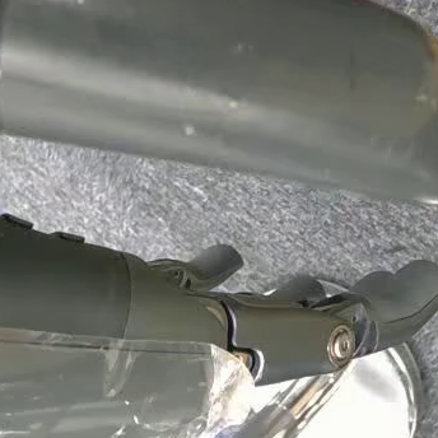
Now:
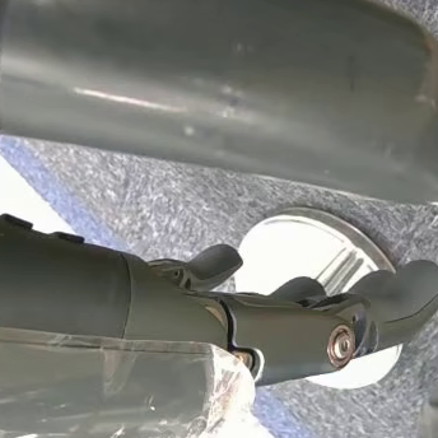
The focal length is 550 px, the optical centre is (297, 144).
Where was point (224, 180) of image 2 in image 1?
hidden
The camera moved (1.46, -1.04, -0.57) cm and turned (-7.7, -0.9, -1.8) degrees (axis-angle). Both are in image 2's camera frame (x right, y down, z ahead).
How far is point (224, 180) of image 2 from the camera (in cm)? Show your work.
In image 1: hidden, so can't triangulate
Estimated depth ≈ 112.1 cm
